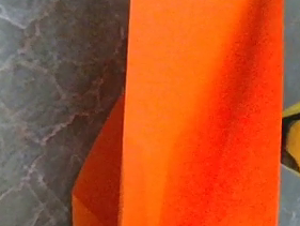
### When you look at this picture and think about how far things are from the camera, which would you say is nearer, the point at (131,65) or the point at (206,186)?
point at (131,65)

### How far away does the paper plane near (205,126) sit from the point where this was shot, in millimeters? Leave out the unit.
129

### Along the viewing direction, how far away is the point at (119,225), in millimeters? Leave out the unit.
99

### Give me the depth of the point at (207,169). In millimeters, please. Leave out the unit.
131

